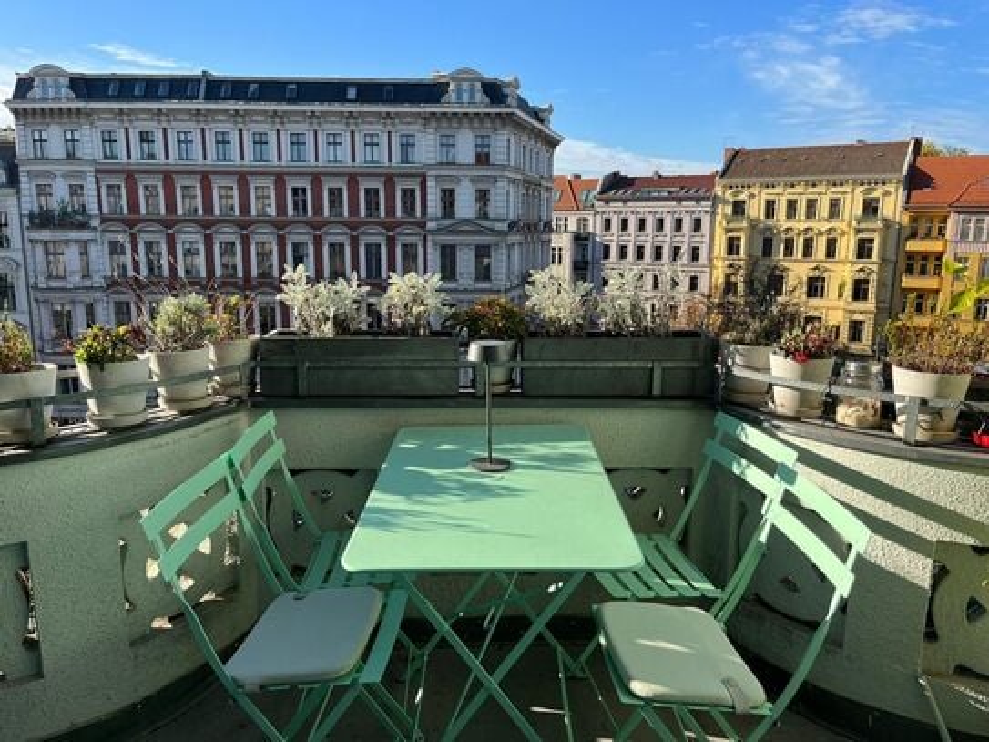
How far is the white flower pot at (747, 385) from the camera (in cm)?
334.2
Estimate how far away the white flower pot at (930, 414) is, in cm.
272.5
